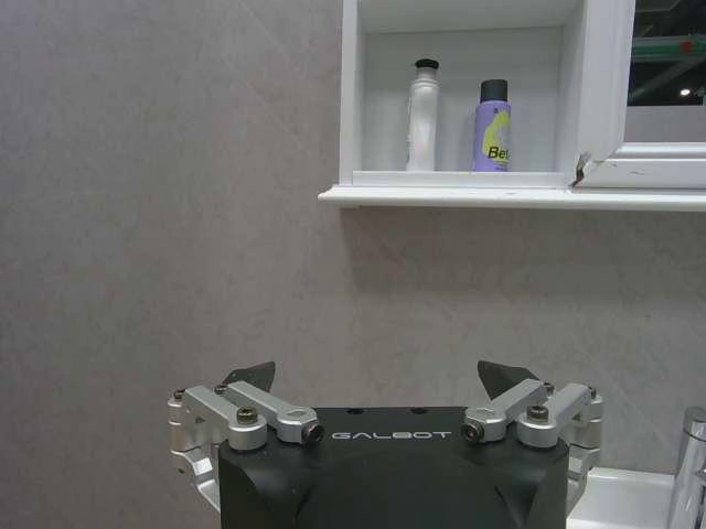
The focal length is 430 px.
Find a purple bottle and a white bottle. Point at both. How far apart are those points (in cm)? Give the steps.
Purple bottle: pixel (495, 126), depth ≈ 54.1 cm
White bottle: pixel (421, 116), depth ≈ 55.1 cm
Difference across the image ≈ 9.3 cm
Depth difference = 55.1 - 54.1 = 1.0 cm
Distance = sqrt(difference across the image^2 + depth difference^2) = sqrt(9.3^2 + 1.0^2) = 9.4 cm
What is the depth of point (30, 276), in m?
0.722
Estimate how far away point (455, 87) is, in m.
0.599
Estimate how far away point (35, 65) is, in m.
0.684
